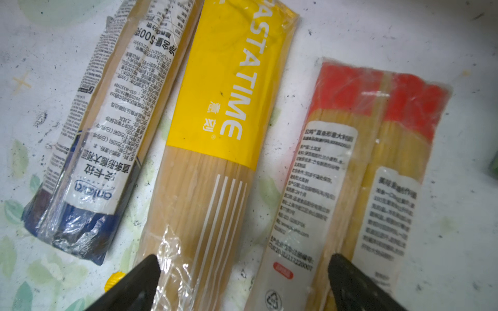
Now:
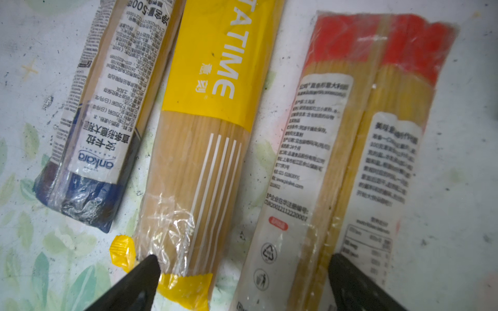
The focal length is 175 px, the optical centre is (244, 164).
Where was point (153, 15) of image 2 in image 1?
[161, 45]
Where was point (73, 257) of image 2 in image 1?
[60, 289]
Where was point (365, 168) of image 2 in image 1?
[369, 221]
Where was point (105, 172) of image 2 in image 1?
[103, 203]
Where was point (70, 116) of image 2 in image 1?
[68, 143]
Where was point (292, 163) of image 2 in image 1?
[298, 209]
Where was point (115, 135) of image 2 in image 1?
[115, 165]
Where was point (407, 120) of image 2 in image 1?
[407, 176]
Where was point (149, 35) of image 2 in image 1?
[156, 65]
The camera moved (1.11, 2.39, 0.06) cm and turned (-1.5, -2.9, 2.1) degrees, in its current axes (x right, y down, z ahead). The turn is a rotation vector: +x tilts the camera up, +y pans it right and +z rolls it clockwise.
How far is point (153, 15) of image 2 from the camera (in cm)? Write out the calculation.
In image 1: (161, 45)
Lens distortion: small, but non-square pixels can throw off triangulation
Estimated depth: about 15.4 cm
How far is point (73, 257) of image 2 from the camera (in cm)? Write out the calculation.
In image 1: (60, 289)
Lens distortion: small, but non-square pixels can throw off triangulation
Estimated depth: about 17.1 cm
